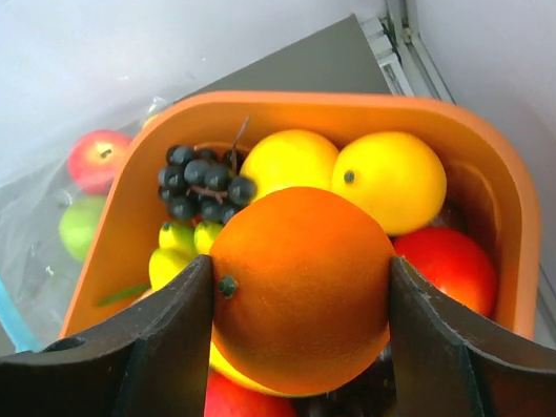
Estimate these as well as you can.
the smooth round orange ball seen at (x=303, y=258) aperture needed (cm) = 5.4
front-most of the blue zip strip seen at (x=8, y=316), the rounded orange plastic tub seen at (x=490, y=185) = rounded orange plastic tub
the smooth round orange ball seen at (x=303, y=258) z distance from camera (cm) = 12.2
